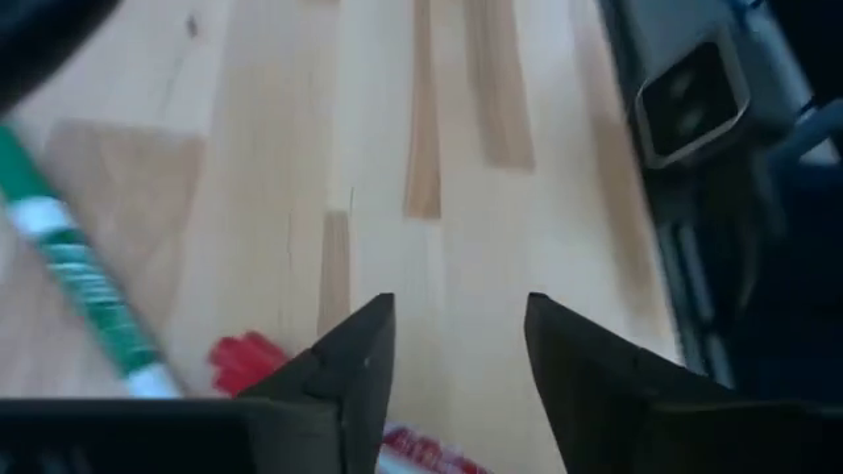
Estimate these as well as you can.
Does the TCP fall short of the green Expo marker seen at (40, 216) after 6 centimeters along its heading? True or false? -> false
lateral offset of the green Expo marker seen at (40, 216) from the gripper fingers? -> That's 12.6 centimeters to the left.
